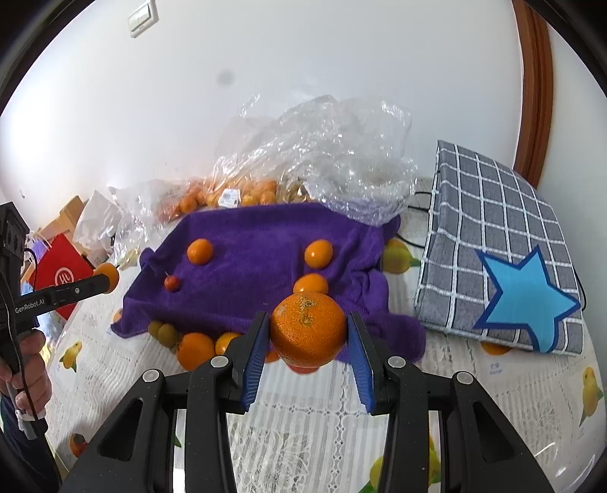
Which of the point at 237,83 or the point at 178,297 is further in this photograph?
the point at 237,83

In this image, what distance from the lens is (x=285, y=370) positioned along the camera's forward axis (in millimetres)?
202

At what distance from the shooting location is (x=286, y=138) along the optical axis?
0.398 meters

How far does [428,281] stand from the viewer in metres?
0.220

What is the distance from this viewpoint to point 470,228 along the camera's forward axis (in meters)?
0.252

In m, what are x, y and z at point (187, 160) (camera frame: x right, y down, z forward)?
(-0.303, -0.248, 0.496)

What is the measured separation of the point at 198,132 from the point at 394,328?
1.778 ft

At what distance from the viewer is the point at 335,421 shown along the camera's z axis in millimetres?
158

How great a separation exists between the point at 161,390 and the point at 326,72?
0.478 metres

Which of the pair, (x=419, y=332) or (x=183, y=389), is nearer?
(x=183, y=389)

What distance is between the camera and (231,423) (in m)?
0.165

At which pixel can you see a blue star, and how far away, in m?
(504, 265), 0.209 m

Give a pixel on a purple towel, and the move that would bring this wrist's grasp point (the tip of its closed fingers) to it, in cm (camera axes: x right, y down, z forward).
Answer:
(265,242), offset (-6.3, -6.0, 21.1)

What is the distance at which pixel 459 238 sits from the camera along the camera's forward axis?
0.249 m

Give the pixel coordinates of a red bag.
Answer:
(62, 273)

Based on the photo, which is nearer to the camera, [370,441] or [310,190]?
[370,441]

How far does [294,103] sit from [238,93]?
121mm

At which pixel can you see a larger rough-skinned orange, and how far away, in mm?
(308, 333), 105 mm

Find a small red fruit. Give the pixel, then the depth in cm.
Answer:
(172,282), 28.7 cm

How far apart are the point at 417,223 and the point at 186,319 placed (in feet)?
1.091

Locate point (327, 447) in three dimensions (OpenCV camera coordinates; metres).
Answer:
(0.016, 0.151, 0.142)

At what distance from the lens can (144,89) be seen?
34.5 cm

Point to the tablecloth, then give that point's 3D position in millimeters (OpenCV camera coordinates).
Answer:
(322, 409), at (13, 128, 168)
